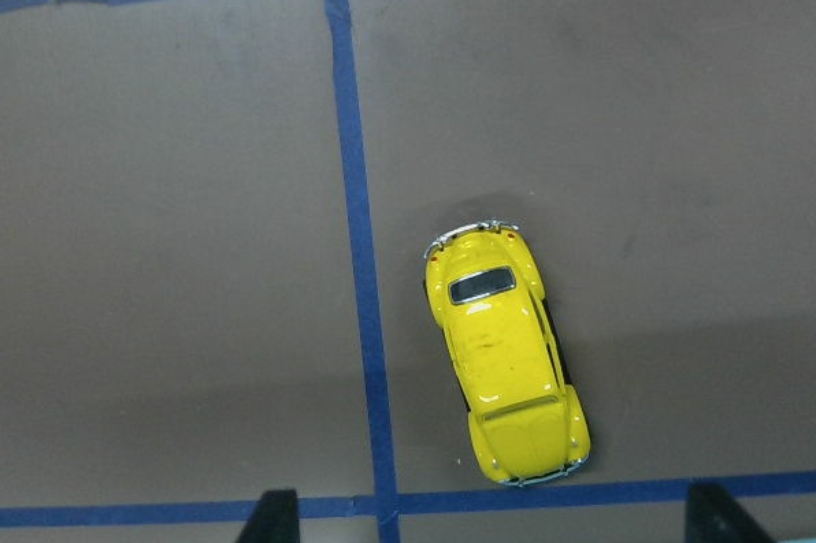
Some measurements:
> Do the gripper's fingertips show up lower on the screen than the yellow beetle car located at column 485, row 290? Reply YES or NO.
YES
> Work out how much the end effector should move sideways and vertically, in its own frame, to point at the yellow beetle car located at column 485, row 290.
right by 0.5cm; up by 4.3cm
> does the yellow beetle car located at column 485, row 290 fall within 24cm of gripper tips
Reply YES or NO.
YES
